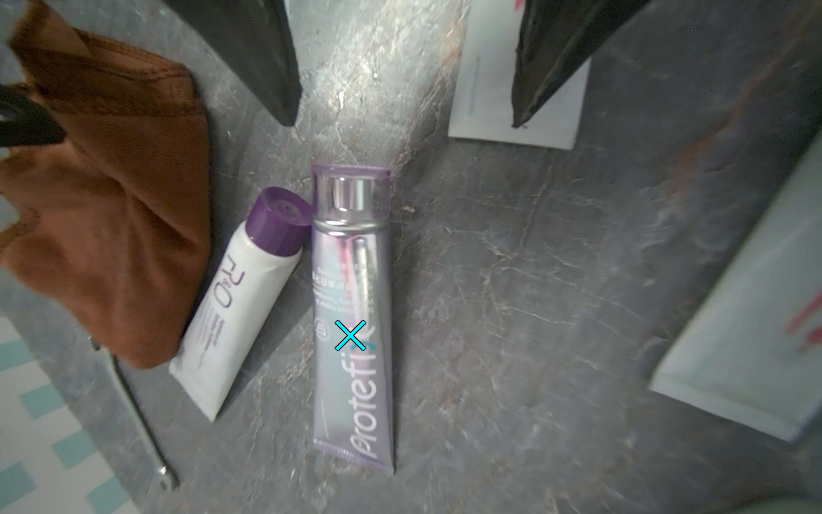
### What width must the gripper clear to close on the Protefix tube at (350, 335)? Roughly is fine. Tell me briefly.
Edge to edge, the Protefix tube at (350, 335) spans 4 cm.

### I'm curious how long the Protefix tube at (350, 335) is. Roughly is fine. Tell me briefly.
The longest side of the Protefix tube at (350, 335) is approximately 15 cm.

